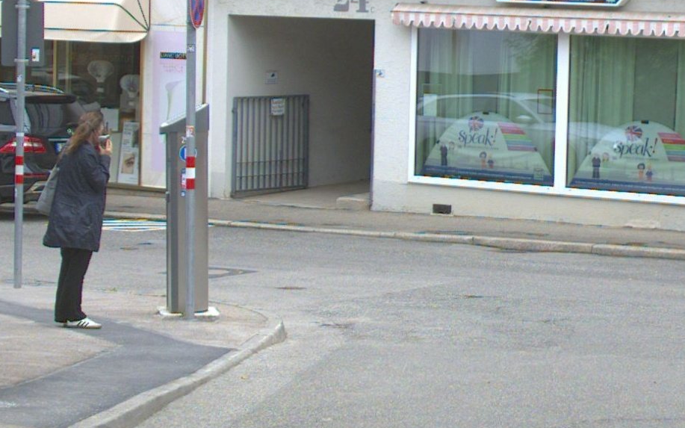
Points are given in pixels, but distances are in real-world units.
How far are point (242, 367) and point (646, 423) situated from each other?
3441mm

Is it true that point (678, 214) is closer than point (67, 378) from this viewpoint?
No

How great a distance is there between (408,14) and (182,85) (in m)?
4.04

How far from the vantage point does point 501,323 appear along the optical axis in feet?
75.8

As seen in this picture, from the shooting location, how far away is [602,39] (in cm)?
3283

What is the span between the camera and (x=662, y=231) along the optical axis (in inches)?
1282

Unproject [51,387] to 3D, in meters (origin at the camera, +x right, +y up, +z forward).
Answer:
(-1.78, -1.05, 15.76)

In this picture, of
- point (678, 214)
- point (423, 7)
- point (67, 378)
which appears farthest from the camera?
point (423, 7)

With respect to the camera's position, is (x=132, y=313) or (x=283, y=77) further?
(x=283, y=77)

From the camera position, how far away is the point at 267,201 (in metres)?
36.8

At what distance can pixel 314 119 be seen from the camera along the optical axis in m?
37.7

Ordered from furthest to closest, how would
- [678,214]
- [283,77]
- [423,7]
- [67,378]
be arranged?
[283,77], [423,7], [678,214], [67,378]

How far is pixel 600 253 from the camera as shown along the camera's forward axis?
31.0m

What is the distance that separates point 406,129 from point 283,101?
2839 mm

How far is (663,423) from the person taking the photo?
15.7 meters

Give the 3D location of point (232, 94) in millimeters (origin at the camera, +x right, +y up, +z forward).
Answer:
(-1553, 1684, 36487)

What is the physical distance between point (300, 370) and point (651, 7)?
49.5 feet

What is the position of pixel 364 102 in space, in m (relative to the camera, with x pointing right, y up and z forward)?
(0.34, 1.67, 38.71)

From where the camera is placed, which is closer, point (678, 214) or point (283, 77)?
point (678, 214)

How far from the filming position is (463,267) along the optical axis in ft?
94.3

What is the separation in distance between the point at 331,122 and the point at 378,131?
136 cm

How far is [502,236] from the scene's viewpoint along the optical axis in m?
32.6

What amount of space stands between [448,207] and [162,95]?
510 cm
